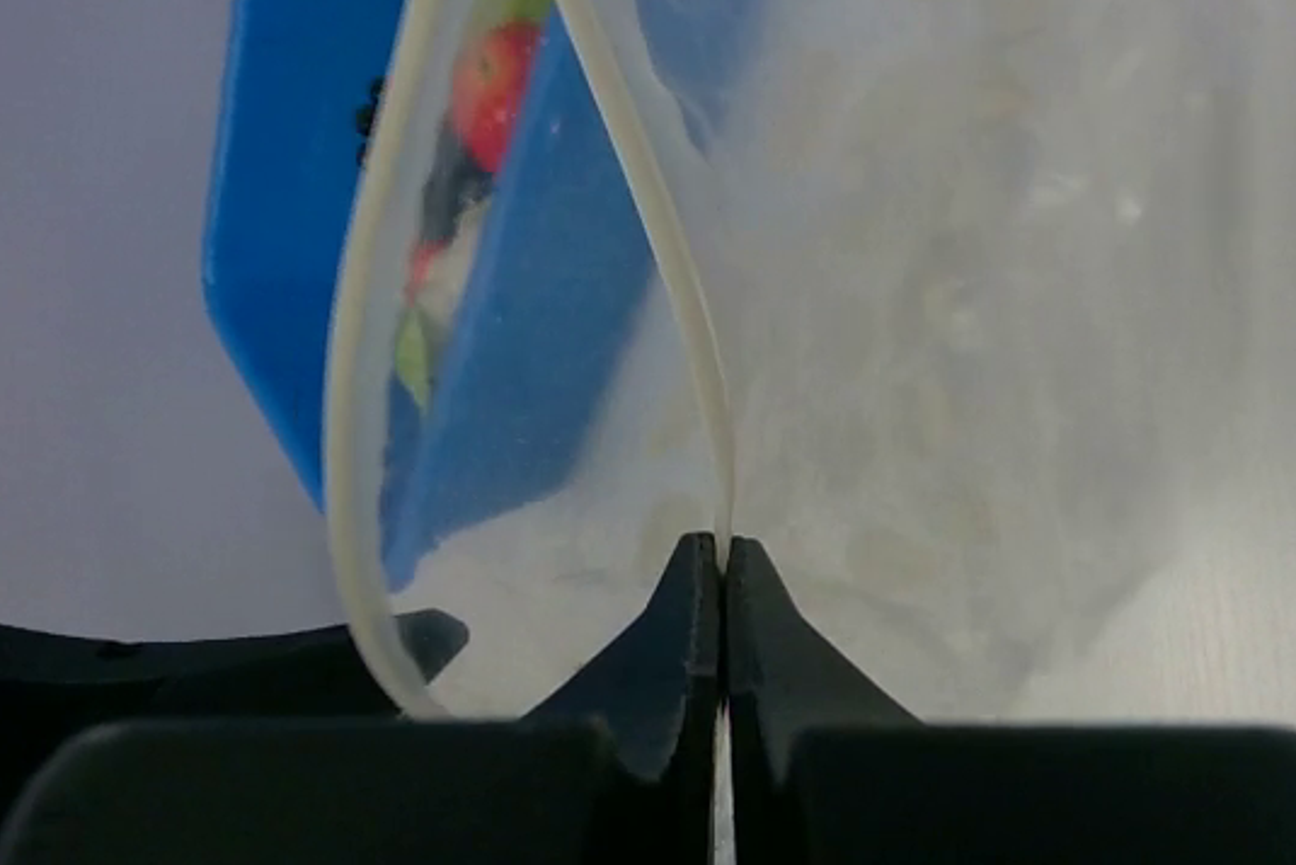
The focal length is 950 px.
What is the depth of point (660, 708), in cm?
8.1
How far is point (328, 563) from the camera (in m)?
0.819
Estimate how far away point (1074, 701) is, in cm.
36.5
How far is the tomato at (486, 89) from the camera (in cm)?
40.5
